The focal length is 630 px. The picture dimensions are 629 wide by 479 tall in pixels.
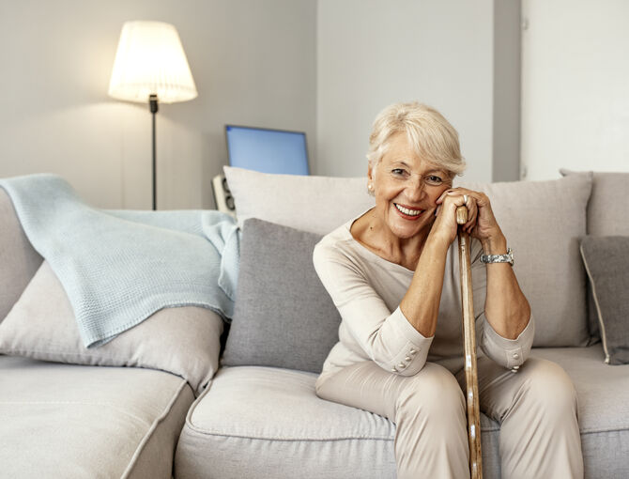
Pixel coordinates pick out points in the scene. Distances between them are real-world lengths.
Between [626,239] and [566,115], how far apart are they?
187 cm

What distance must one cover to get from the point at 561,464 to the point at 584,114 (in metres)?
2.63

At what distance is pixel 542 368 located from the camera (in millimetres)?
1328

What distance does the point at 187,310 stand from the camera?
5.63 ft

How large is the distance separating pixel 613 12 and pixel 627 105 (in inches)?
19.8

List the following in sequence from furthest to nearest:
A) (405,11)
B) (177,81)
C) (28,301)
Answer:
(405,11)
(177,81)
(28,301)

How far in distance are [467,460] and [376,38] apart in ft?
10.5

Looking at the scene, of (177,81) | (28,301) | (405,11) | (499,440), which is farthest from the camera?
(405,11)

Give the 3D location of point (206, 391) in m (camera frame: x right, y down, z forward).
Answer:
(-0.26, 0.37, 1.52)

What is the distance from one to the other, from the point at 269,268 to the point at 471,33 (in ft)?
8.02

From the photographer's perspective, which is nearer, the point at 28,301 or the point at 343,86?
the point at 28,301

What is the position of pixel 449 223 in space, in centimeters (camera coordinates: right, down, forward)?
(29, -4, 135)

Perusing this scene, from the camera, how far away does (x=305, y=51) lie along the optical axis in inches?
161

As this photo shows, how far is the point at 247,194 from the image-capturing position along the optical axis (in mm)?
1941

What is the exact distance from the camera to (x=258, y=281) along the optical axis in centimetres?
173

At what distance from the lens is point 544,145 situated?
3633mm

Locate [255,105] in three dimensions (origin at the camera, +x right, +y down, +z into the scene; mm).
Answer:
(-355, -809, 3789)

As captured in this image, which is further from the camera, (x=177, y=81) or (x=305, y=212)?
(x=177, y=81)

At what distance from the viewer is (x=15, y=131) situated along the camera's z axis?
2.83 metres

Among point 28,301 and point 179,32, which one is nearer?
point 28,301

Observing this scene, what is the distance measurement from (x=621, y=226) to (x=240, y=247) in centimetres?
118

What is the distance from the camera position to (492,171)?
355 cm

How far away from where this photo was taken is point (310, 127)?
412cm
